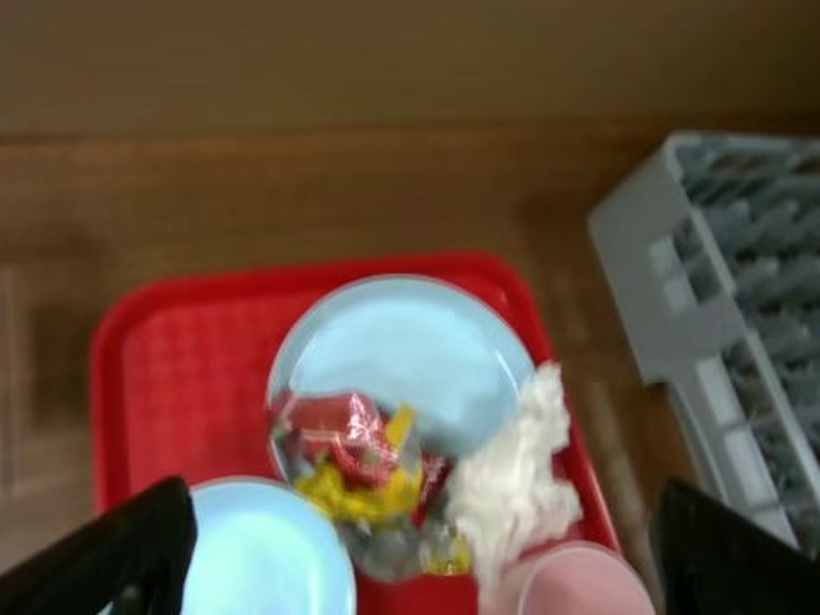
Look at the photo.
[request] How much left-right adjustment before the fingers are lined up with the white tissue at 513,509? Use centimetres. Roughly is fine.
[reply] 5 cm to the right.
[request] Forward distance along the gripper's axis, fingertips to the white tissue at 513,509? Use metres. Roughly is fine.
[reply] 0.17 m.
